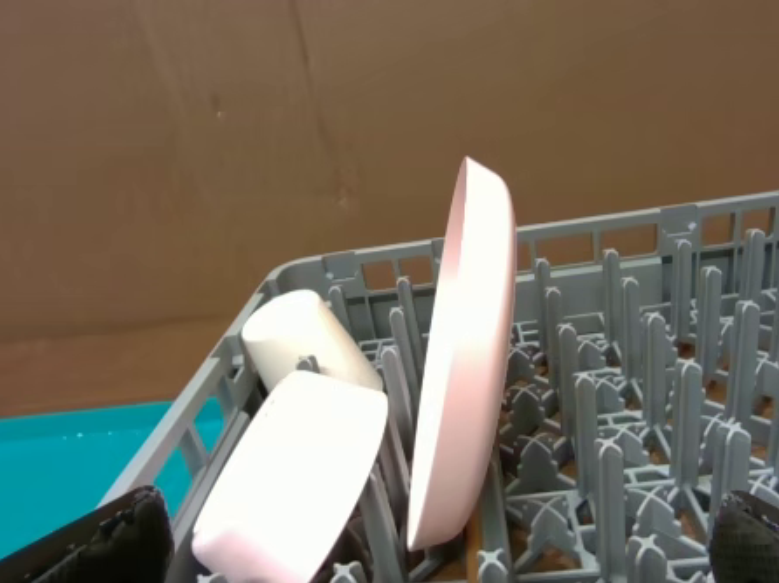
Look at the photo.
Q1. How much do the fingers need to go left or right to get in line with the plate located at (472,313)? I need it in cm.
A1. 1.1 cm to the right

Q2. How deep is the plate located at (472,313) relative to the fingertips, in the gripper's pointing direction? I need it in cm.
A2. approx. 11.1 cm

